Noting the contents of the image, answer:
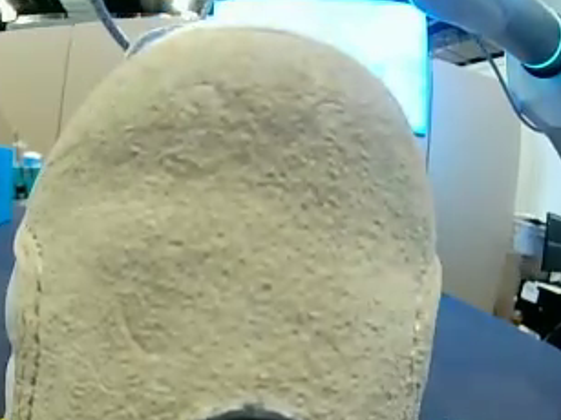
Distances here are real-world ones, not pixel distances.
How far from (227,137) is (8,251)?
0.454 meters

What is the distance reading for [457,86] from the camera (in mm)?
2382

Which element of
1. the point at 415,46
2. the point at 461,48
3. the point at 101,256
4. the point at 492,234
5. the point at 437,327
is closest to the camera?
the point at 101,256

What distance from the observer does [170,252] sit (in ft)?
0.167

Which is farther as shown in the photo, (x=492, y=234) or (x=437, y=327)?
(x=492, y=234)

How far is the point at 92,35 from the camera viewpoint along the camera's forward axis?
6.931ft

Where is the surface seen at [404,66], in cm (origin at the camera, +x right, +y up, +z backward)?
(60.0, 67.4, -166.7)

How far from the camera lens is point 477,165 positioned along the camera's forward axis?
244.6 cm

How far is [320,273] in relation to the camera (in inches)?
2.15

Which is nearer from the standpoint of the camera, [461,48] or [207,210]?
[207,210]

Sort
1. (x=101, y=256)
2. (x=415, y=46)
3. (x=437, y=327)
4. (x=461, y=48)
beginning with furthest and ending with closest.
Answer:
(x=461, y=48) > (x=415, y=46) > (x=437, y=327) > (x=101, y=256)

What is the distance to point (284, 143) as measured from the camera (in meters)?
0.057

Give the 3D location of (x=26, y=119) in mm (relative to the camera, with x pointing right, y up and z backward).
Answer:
(-1594, 649, -2068)

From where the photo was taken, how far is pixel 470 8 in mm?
423

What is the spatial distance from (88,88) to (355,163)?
8.218 feet

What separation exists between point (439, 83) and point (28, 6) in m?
5.223

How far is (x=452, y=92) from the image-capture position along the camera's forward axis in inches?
93.80

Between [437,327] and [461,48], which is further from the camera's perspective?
[461,48]

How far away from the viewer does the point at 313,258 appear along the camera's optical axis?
5.5 centimetres

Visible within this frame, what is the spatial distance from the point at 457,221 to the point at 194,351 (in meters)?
2.701

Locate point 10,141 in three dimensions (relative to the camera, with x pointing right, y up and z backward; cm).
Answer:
(-172.0, 51.4, -205.2)

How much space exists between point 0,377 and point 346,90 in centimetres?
19.3

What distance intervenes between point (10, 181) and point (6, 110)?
2.043 metres
